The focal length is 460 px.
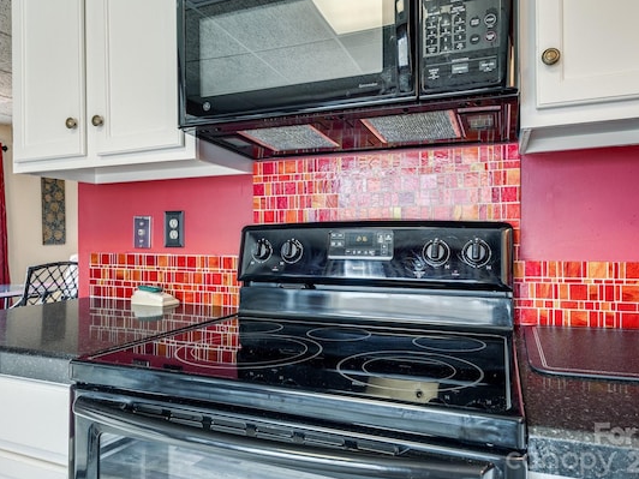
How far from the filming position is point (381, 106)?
3.22 feet

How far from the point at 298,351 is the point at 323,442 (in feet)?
1.02

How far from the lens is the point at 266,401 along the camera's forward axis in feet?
2.40

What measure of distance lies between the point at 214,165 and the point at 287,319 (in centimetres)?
52

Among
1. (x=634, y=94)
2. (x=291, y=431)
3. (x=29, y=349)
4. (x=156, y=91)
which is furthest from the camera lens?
(x=156, y=91)

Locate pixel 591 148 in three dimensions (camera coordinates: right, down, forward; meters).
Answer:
(0.69, -0.23, 1.14)

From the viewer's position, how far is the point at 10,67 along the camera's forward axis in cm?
326

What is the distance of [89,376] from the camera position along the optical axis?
35.9 inches

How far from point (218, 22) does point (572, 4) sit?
0.78m

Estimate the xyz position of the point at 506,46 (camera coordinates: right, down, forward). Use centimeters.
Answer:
(36, -37, 86)

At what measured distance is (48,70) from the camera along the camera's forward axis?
145 centimetres

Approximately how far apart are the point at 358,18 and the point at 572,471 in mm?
897

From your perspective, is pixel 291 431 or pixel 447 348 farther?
pixel 447 348

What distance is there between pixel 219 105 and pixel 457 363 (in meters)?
0.81

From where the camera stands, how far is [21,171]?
60.7 inches

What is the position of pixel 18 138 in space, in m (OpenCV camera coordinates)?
(-0.97, -0.33, 1.50)

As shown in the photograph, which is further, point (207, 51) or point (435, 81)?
point (207, 51)

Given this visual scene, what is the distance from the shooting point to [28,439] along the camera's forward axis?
3.31 ft

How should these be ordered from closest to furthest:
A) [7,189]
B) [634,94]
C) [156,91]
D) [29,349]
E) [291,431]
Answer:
[291,431] < [634,94] < [29,349] < [156,91] < [7,189]

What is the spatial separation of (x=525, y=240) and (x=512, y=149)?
25 centimetres

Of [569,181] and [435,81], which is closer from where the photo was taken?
[435,81]

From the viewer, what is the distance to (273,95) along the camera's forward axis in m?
1.08

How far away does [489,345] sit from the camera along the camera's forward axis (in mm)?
1003
